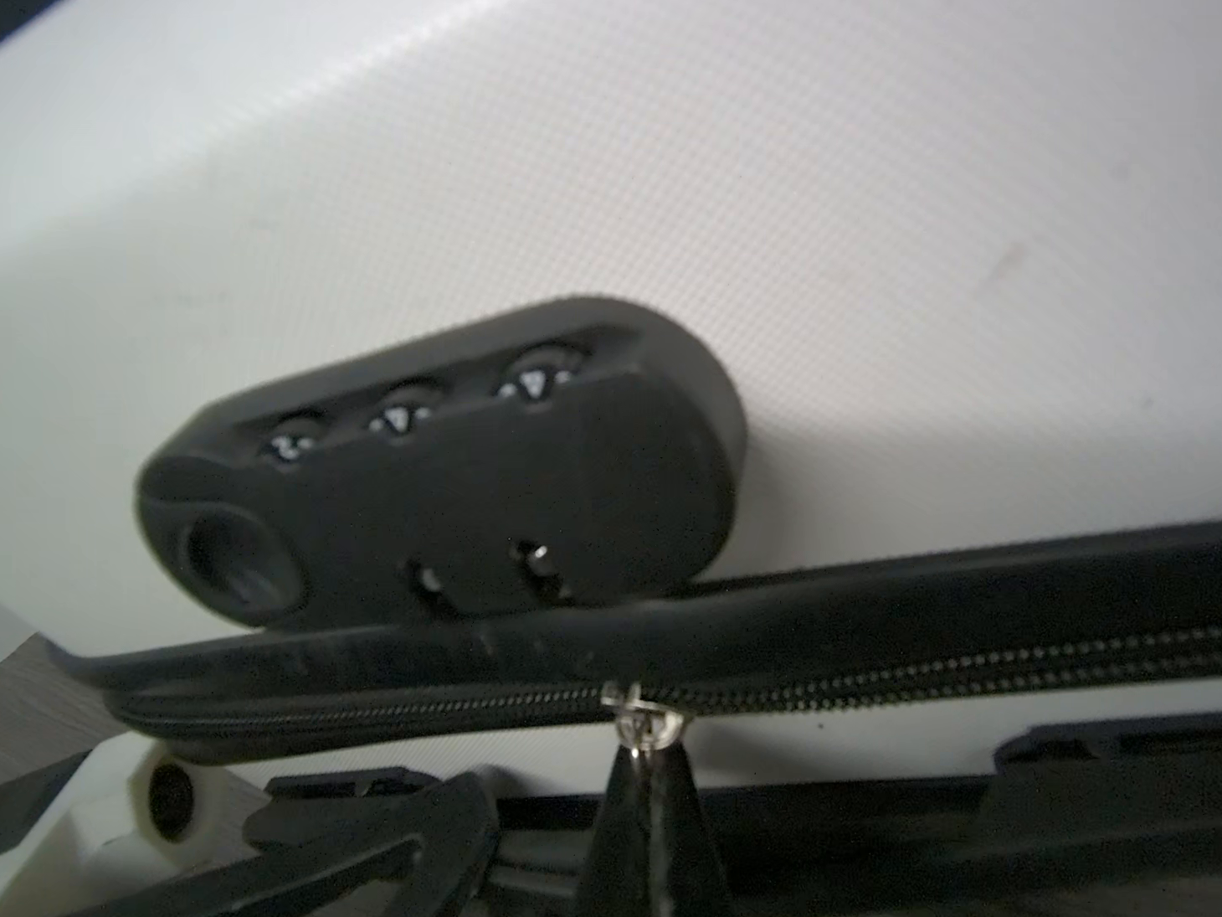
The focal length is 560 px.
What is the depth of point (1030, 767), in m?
0.085
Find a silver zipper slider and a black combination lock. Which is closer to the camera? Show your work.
Silver zipper slider: at (649, 724), depth ≈ 8.6 cm
Black combination lock: at (498, 466), depth ≈ 6.0 cm
Compare the depths: 6.0 < 8.6
Answer: black combination lock
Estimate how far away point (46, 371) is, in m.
0.074
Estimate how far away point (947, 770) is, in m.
0.092
